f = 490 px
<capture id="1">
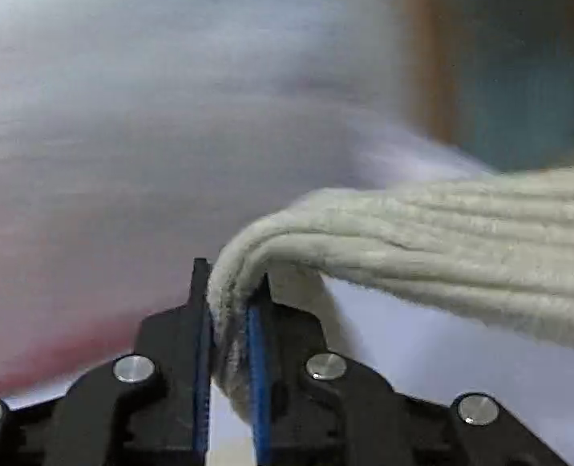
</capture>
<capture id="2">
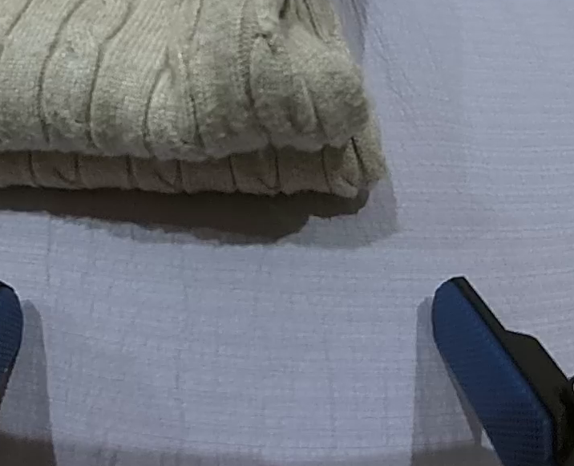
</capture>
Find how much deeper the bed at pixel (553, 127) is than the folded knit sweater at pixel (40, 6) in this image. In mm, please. 60
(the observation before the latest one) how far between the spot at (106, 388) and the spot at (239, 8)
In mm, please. 260
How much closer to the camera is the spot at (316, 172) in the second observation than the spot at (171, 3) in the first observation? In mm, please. 138
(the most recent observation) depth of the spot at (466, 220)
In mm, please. 137
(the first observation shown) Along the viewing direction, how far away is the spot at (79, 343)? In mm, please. 351
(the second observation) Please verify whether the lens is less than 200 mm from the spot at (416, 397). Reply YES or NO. YES.
